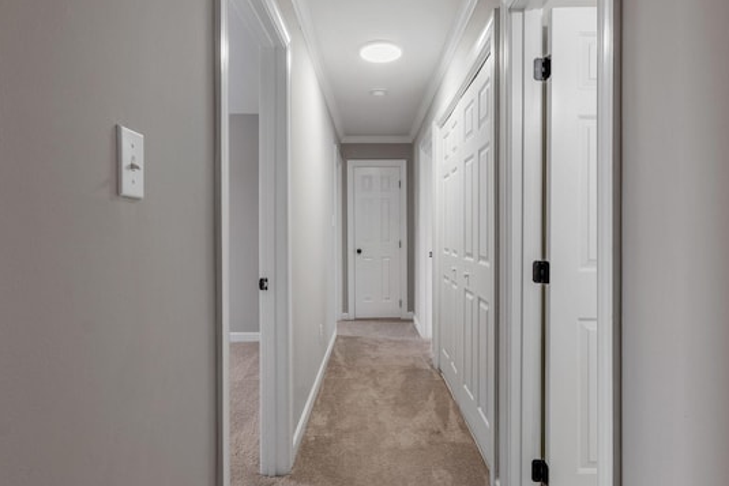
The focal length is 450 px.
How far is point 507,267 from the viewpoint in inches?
69.0

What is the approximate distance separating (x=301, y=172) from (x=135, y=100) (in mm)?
1870

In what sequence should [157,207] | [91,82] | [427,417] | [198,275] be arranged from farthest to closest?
[427,417], [198,275], [157,207], [91,82]

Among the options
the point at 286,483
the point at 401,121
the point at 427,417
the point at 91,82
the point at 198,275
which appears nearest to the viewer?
the point at 91,82

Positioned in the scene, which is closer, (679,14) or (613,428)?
(679,14)

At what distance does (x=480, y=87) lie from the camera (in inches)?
91.2

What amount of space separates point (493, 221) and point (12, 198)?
1705 millimetres

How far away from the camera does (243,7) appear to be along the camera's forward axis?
1.70m

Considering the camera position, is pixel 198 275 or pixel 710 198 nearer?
pixel 710 198

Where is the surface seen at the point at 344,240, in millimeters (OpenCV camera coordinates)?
(-261, -38, 5836)

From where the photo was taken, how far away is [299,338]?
2.49 metres

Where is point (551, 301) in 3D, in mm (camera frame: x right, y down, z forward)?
(701, 219, 1669)

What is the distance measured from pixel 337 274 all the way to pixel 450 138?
248cm

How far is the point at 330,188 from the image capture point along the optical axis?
14.3 ft

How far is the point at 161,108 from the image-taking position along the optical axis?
0.91 meters

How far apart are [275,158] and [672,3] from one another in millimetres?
1660

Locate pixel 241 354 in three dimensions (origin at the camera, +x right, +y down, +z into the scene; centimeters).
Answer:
(-118, 108, 440)

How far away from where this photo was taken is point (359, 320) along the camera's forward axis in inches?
227

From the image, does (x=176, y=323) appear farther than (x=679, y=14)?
Yes

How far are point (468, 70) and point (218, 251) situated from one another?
6.14 feet

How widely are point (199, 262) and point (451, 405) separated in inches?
91.4

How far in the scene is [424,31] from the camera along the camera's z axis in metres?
2.84

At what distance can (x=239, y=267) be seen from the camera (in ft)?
16.5
